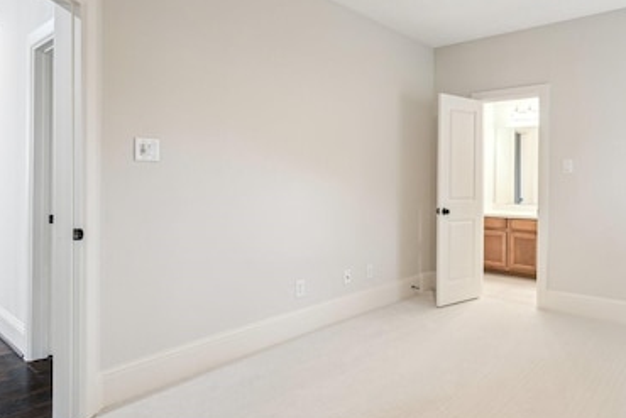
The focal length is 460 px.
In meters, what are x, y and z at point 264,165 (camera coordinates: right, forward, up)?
(-0.31, 3.41, 0.33)

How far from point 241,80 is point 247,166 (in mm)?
588

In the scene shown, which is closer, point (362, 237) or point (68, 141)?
point (68, 141)

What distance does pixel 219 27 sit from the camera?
3079 mm

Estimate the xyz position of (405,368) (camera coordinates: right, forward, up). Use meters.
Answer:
(0.61, 2.98, -1.02)

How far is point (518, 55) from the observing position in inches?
166

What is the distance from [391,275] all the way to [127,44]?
9.91 ft

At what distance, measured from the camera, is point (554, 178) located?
402cm

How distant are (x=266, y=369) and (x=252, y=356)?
0.26 metres

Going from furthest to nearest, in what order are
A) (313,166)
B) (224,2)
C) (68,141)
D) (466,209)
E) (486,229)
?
(486,229), (466,209), (313,166), (224,2), (68,141)

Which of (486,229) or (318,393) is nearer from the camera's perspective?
(318,393)

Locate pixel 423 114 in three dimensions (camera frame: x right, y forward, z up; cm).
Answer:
(124, 487, 105)

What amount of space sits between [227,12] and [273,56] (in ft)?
1.45

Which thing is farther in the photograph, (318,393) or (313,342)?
(313,342)

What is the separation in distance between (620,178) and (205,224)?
3366mm

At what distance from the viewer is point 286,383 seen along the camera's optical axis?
287cm

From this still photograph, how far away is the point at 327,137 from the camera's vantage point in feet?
12.7

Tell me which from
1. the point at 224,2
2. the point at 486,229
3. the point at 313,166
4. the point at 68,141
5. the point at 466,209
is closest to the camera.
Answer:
the point at 68,141

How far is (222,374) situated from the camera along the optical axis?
3.04 meters

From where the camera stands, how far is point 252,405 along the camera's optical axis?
2.62 m

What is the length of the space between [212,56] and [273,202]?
1.08m

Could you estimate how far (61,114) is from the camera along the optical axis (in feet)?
8.44

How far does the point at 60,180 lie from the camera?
2.59 metres
